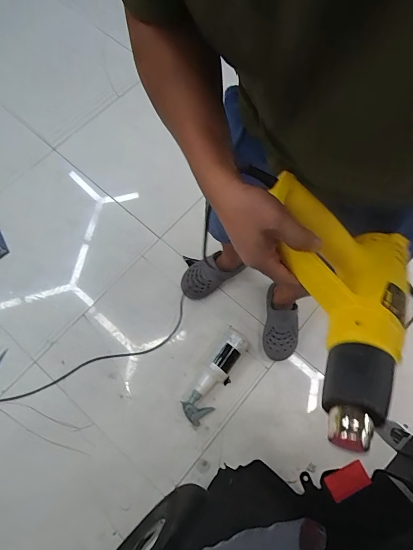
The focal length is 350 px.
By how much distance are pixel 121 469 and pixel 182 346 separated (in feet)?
1.360

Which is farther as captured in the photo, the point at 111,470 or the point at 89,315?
the point at 89,315

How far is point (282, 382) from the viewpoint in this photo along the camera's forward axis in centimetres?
117.8

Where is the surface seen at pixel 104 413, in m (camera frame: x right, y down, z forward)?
(-0.330, 0.449, 1.123)

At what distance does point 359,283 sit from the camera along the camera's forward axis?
1.225 ft

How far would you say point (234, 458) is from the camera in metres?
1.091

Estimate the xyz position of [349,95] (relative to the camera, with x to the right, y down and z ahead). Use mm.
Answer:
(125, -156, 299)

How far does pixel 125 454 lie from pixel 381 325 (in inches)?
39.41

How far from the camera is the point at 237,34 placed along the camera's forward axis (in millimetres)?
298

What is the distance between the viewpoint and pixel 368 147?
1.157 feet

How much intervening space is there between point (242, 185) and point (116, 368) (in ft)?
3.221

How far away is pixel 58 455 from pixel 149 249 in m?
0.734

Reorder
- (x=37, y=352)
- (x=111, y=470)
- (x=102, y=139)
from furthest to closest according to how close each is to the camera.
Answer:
(x=102, y=139) > (x=37, y=352) > (x=111, y=470)

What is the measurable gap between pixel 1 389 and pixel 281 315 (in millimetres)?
956

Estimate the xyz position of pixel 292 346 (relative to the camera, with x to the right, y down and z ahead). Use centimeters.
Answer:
(28.4, 23.7, 114.1)

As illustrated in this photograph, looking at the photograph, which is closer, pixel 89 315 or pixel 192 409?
pixel 192 409

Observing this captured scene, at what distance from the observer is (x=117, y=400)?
1.137m

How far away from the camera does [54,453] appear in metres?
1.074

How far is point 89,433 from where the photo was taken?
1.102 meters

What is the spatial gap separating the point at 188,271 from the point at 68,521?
82.9 centimetres

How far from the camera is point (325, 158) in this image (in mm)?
413

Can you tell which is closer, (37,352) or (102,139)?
(37,352)

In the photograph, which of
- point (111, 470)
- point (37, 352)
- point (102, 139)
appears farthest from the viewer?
point (102, 139)
